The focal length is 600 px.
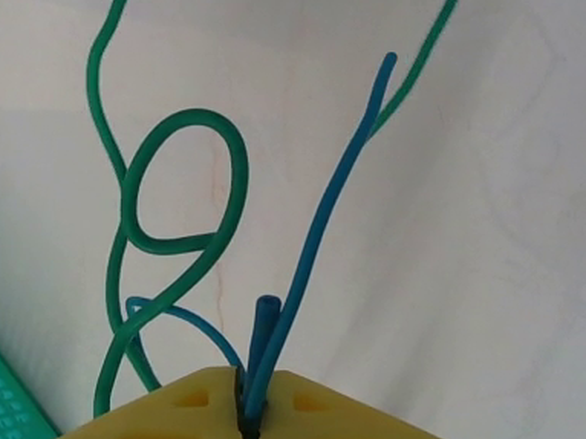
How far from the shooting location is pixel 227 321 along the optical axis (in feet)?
0.998

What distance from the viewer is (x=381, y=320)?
25.9 cm

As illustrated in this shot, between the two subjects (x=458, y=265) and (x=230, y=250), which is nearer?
(x=458, y=265)

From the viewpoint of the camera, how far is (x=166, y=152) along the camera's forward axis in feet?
1.032

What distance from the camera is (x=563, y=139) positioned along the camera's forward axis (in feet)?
0.704

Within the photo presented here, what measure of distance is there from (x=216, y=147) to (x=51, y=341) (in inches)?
7.46

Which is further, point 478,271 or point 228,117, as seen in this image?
point 228,117

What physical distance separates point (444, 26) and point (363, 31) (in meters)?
0.034

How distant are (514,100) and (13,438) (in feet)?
1.096

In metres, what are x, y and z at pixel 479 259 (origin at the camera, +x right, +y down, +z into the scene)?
(0.070, 0.015, 0.235)

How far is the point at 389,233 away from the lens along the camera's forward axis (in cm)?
25.3

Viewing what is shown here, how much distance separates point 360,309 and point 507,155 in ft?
0.291

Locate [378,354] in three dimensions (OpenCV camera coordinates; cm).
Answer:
(3.6, 5.7, 26.2)

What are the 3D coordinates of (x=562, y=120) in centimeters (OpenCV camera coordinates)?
(9.3, -3.5, 21.4)

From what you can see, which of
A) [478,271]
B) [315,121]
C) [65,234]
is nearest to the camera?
[478,271]

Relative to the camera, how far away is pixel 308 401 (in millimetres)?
82

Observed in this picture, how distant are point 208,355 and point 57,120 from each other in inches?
6.82

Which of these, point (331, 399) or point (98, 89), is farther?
point (98, 89)

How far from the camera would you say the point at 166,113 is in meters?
0.312

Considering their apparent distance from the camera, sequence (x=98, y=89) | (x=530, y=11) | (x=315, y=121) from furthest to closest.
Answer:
(x=98, y=89) → (x=315, y=121) → (x=530, y=11)

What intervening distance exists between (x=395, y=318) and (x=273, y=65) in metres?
0.125

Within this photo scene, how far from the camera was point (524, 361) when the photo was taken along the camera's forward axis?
23.1 centimetres

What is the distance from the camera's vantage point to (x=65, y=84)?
1.158ft
